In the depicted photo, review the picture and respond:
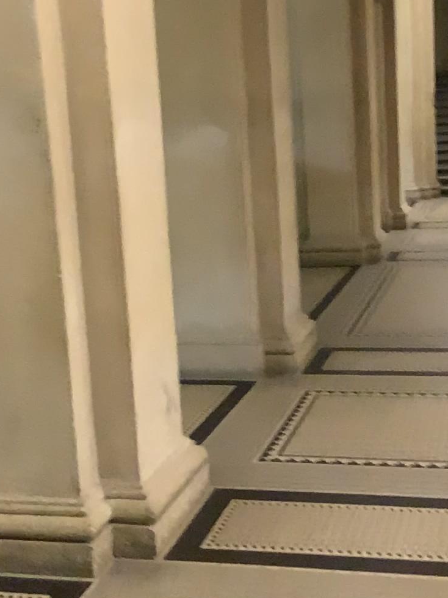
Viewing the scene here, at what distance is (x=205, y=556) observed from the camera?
158 inches

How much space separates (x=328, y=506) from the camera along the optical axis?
4.39 meters

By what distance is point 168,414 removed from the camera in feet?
14.3

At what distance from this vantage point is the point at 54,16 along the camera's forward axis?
144 inches

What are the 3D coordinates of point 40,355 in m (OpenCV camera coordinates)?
(-0.71, 0.22, 3.89)

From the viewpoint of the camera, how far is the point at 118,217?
3880mm

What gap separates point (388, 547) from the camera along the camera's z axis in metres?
3.96

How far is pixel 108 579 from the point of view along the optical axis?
12.7ft

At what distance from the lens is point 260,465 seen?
16.1 feet

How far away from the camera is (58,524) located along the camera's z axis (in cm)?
398

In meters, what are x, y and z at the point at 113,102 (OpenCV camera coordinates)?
(-0.42, -0.76, 3.79)
